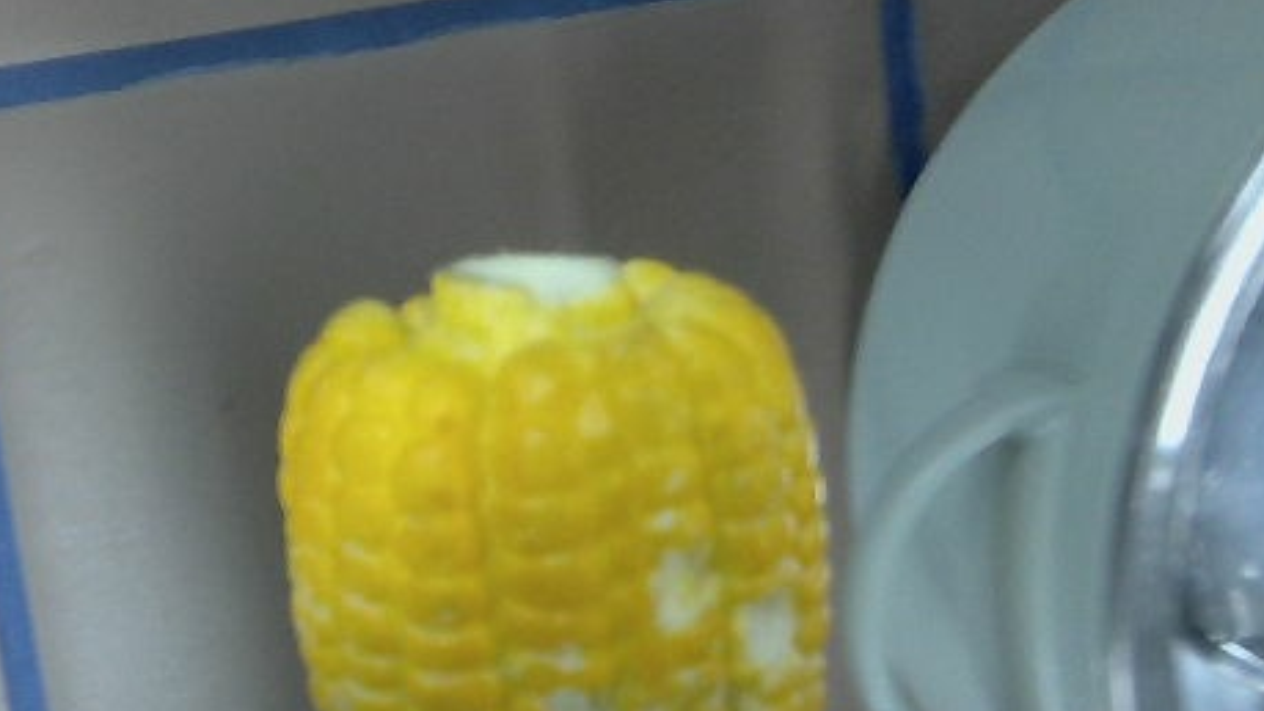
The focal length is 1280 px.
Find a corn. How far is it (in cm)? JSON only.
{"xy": [552, 491], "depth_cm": 10.6}
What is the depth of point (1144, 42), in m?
0.254
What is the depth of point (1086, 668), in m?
0.213
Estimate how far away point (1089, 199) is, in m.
0.237
